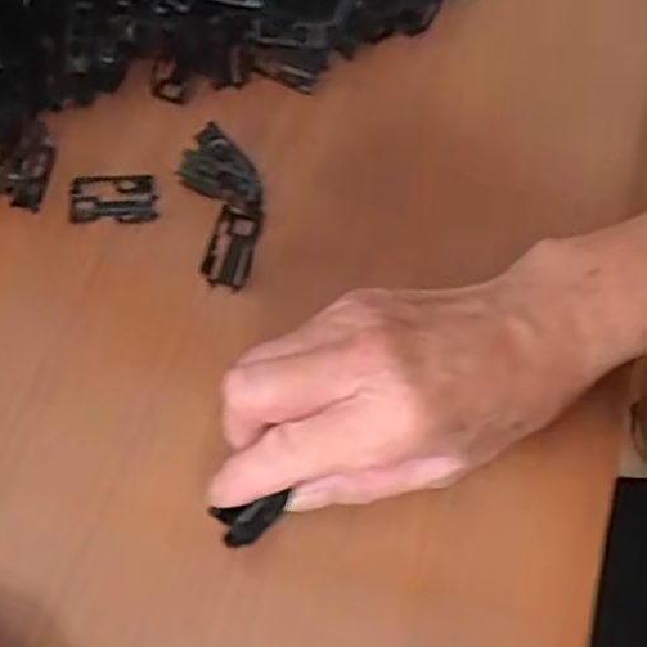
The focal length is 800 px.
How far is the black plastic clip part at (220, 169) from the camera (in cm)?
36.7
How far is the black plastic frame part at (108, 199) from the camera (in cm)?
36.7
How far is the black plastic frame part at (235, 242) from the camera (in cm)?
35.7
